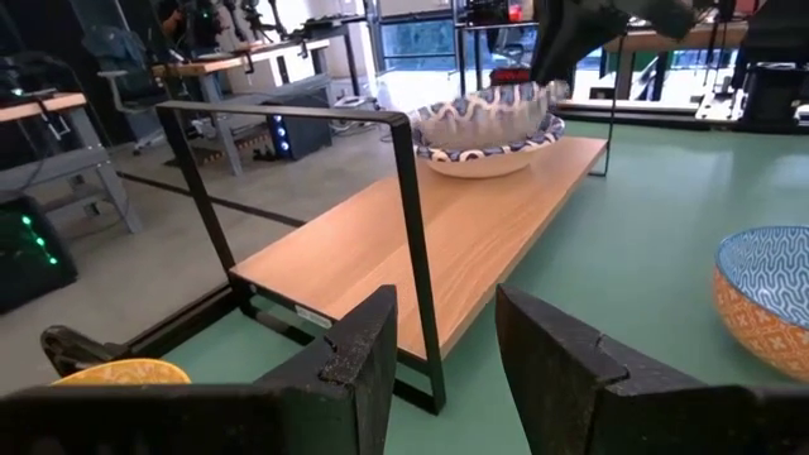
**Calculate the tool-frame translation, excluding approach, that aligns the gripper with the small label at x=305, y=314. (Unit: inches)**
In gripper coordinates, pointing the fingers straight at the small label at x=305, y=314 calls for a shift of 3.4 inches to the left and 4.0 inches down.

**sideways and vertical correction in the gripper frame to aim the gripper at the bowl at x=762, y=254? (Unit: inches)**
Aligning the claw with the bowl at x=762, y=254 in the gripper's frame takes 9.3 inches to the right and 2.2 inches down.

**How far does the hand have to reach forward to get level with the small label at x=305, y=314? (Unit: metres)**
The approach-axis offset between the TCP and the small label at x=305, y=314 is 0.161 metres.

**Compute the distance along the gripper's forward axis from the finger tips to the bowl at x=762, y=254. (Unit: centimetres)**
Only counting the approach direction, the bowl at x=762, y=254 is forward of the fingertip plane by 16.4 centimetres.

